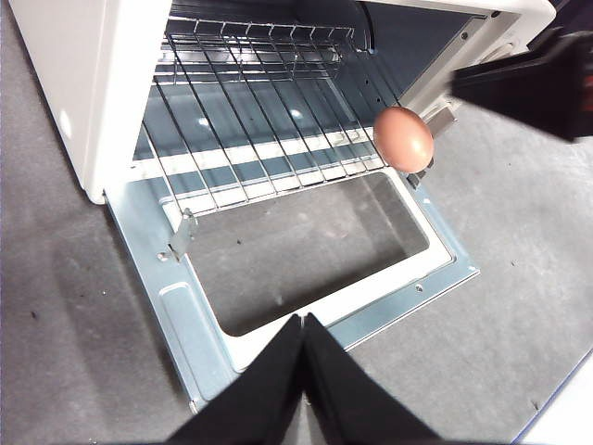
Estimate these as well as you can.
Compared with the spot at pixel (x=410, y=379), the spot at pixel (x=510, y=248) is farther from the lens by 16.3 centimeters.
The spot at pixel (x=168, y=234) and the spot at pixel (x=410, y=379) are 23.3 centimeters apart.
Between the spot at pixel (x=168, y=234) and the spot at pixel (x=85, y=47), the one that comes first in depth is the spot at pixel (x=85, y=47).
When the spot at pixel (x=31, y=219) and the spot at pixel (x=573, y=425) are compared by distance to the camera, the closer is the spot at pixel (x=31, y=219).
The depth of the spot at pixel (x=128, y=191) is 28.5 centimeters.
